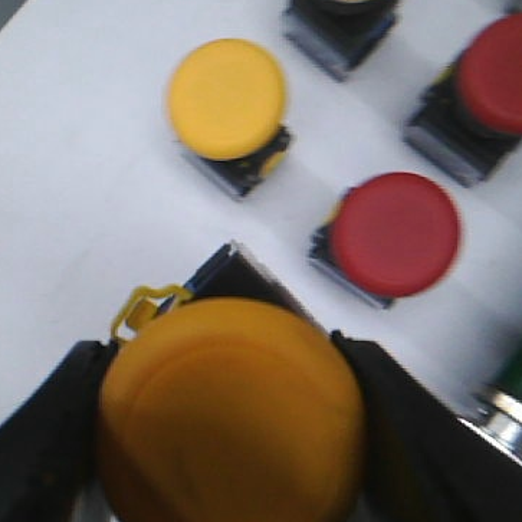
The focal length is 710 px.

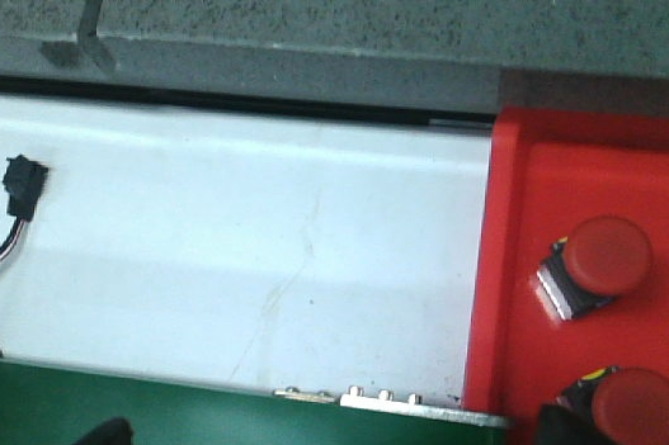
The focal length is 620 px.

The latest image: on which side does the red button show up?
right
